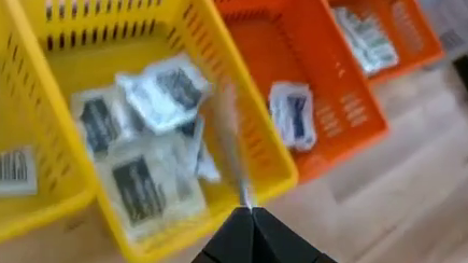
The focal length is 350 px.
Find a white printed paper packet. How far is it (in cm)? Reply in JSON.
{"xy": [289, 95], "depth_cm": 28.0}
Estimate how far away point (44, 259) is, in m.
0.190
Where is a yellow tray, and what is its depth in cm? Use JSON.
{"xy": [112, 22], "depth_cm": 22.3}
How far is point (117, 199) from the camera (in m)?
0.196
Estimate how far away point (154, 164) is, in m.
0.203
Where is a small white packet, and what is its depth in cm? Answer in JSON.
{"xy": [167, 91], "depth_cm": 22.2}
